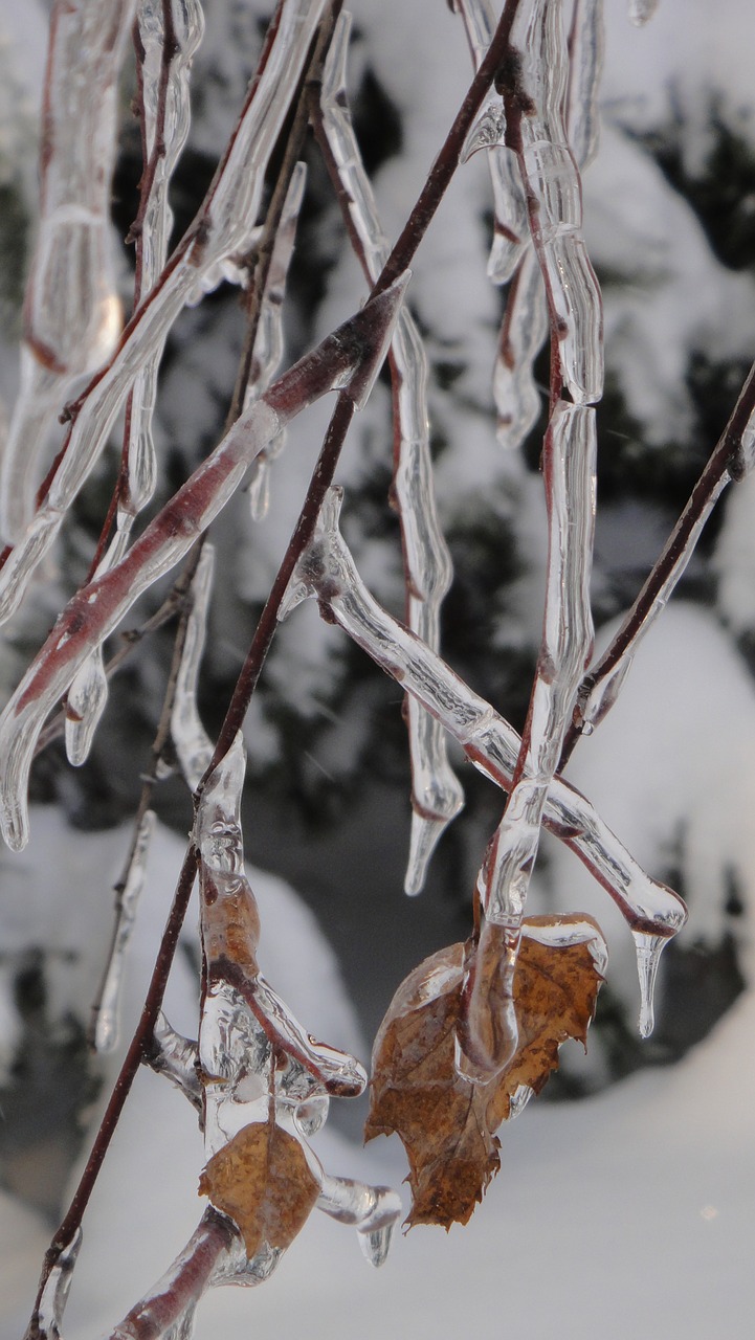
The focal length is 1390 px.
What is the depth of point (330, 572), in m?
0.201
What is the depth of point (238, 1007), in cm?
19.5
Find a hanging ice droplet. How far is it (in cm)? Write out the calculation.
Position in the image: (85, 708)
Edges: (74, 766), (96, 647)
Span in pixels = √((96 - 74)² + (766 - 647)²) = 121 px
Real span ≈ 2.0 cm
Distance from the camera = focal length · real span / span in pixels = 1390 · 2.0 / 121 = 23.0 cm
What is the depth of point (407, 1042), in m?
0.199
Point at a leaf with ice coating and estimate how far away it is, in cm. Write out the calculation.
Position in the image: (438, 1080)
Edges: (407, 1223), (569, 917)
Span in pixels = √((569 - 407)² + (1223 - 917)²) = 346 px
Real span ≈ 5.0 cm
Distance from the camera = focal length · real span / span in pixels = 1390 · 5.0 / 346 = 20.1 cm
